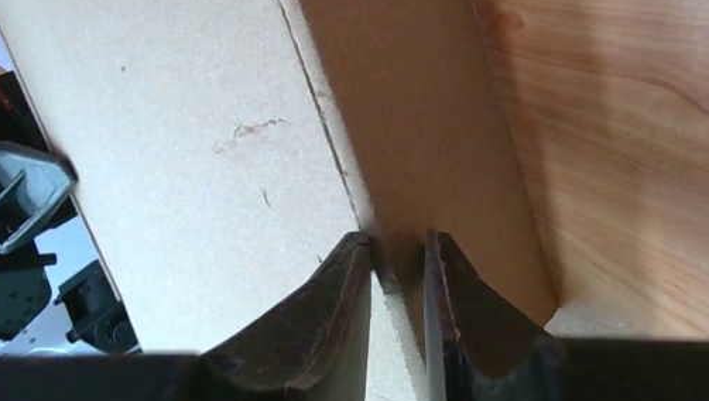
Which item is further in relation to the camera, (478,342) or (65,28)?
(65,28)

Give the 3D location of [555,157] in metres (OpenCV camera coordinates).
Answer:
(0.056, -0.012, 0.164)

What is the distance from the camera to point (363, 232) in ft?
0.470

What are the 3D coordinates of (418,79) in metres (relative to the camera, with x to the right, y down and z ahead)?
(0.016, -0.030, 0.148)

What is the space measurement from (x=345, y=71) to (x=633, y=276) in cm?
9.3

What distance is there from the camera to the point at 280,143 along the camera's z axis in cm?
15.6

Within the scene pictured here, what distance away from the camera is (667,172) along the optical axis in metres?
0.134

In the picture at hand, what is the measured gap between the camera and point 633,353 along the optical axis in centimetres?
3.3

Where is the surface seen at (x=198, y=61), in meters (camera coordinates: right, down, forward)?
(-0.044, -0.039, 0.172)

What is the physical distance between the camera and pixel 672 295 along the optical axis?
148mm

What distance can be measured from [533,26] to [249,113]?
0.078 metres

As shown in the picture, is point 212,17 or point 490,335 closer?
point 490,335

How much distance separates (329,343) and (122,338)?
0.543 metres

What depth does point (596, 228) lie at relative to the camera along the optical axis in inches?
6.36

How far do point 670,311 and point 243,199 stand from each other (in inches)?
4.82

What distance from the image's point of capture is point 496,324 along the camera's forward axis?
0.280 feet

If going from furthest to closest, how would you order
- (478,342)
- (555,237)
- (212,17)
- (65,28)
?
1. (65,28)
2. (555,237)
3. (212,17)
4. (478,342)

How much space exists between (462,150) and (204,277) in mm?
123

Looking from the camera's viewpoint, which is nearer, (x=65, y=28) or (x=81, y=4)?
(x=81, y=4)

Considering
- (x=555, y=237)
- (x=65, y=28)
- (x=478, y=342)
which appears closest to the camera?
(x=478, y=342)

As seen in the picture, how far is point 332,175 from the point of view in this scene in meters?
0.144

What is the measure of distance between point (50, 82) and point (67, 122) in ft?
0.066

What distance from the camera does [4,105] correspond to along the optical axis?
0.391m
